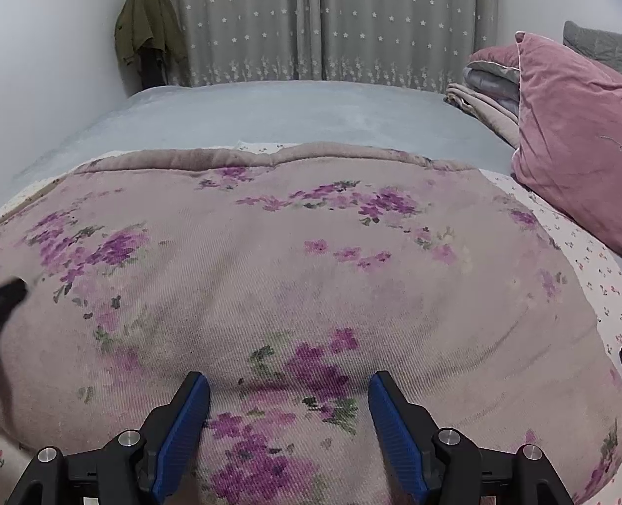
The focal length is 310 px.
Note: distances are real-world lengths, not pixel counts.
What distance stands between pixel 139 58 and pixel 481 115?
2.178 metres

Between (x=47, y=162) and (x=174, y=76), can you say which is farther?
(x=174, y=76)

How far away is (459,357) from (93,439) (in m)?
0.146

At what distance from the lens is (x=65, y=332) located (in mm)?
99

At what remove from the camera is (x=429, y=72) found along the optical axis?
1.861m

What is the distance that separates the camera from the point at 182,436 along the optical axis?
0.226 feet

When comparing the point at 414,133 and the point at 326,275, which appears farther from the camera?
the point at 414,133

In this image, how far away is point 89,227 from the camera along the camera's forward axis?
0.540ft

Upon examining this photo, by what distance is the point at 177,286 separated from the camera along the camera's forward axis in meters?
0.119

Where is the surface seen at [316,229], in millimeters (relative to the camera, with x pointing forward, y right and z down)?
(162, 3, -12)

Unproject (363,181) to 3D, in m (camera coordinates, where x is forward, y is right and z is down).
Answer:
(0.227, 0.040, -0.054)

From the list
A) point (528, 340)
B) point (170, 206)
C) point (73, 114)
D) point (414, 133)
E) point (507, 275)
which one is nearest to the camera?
point (528, 340)

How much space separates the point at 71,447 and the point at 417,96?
4.141 ft

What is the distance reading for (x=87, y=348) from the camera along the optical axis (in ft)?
0.314

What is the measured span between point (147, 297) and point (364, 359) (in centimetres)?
9.1

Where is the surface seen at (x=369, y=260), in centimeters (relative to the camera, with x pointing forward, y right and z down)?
(14.1, 2.7, 0.3)

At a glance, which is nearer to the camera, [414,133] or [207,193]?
[207,193]

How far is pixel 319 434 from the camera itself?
0.085 metres

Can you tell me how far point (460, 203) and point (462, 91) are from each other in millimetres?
1008

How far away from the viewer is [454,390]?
0.098 meters

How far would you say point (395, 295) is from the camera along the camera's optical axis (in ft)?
0.409

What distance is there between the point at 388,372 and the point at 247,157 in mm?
241

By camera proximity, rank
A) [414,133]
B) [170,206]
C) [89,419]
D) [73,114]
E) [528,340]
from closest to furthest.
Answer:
[89,419]
[528,340]
[170,206]
[414,133]
[73,114]
